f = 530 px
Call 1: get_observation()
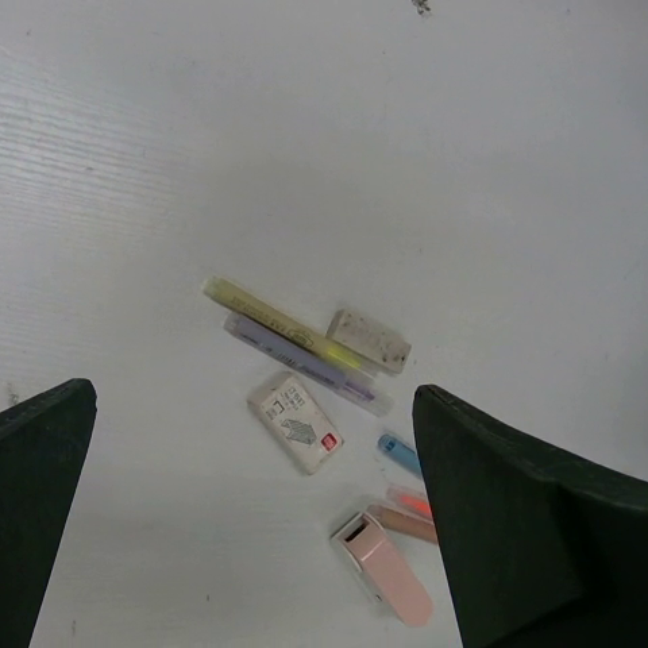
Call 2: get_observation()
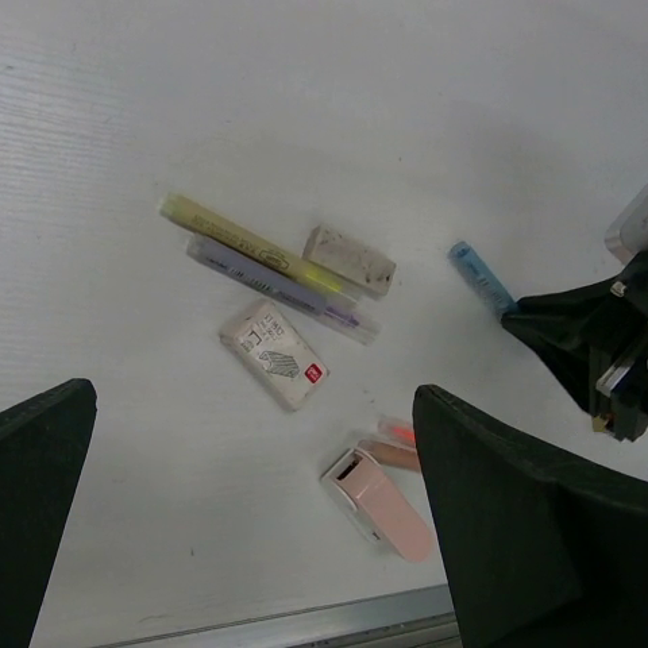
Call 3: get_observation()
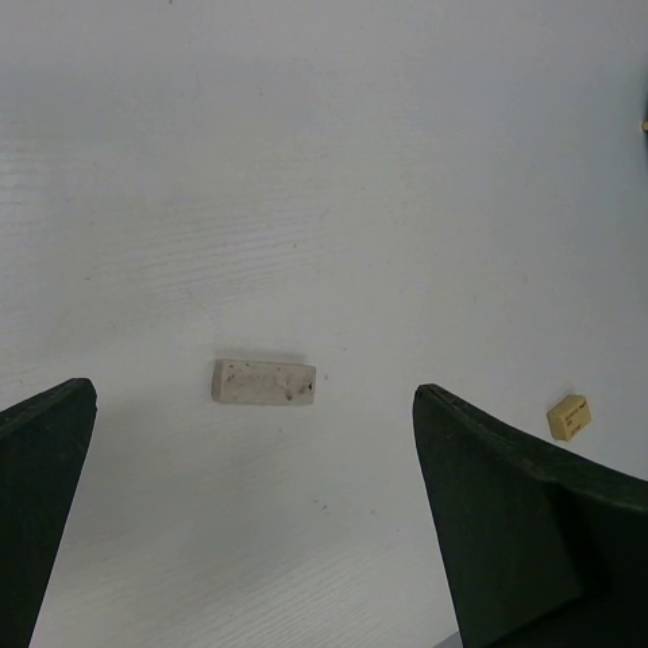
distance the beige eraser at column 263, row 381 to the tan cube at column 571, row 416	10.2 inches
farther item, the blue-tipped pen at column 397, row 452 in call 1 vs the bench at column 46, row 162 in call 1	The blue-tipped pen
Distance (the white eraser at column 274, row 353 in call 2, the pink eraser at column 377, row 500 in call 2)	3.8 inches
